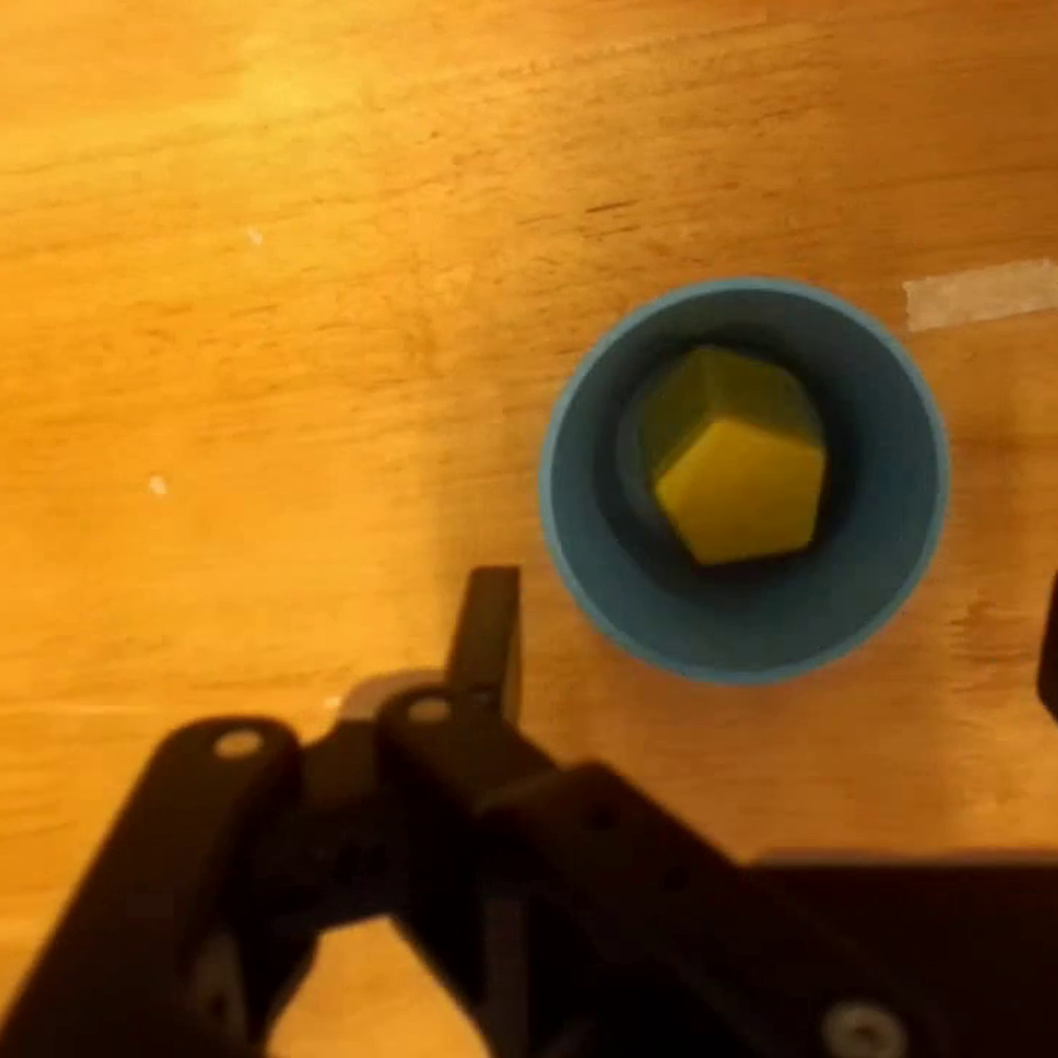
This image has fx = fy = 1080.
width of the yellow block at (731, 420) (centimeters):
3.8
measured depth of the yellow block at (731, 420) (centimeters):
22.0
